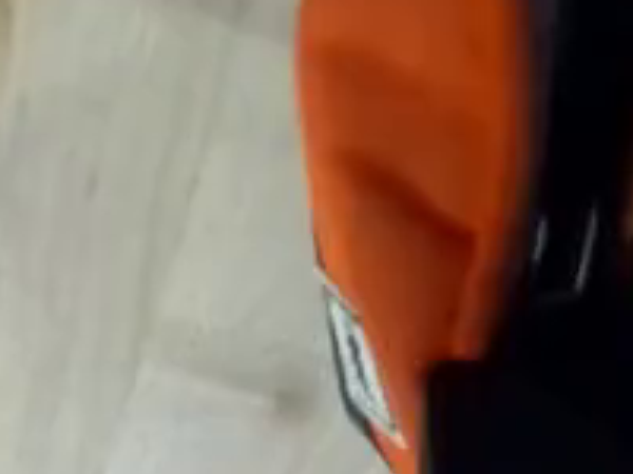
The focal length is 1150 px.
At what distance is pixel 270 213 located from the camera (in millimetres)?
263

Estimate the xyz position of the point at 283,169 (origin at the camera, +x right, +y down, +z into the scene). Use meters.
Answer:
(-0.007, -0.015, 0.256)

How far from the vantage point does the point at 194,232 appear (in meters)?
0.267

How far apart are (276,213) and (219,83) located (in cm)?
3.4

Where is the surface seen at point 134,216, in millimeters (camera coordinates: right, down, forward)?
(-41, -5, 265)

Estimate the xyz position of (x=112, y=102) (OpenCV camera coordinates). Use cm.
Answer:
(-4.3, -2.9, 24.9)

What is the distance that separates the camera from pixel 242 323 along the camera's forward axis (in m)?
0.281

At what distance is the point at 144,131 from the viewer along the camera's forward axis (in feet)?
0.829

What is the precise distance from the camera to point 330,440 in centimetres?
30.3

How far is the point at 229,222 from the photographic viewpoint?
0.265 metres

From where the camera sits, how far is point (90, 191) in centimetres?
26.2

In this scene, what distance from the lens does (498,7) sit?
16.3 centimetres

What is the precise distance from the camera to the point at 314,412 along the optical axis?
0.978 feet

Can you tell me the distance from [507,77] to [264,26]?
0.086 metres
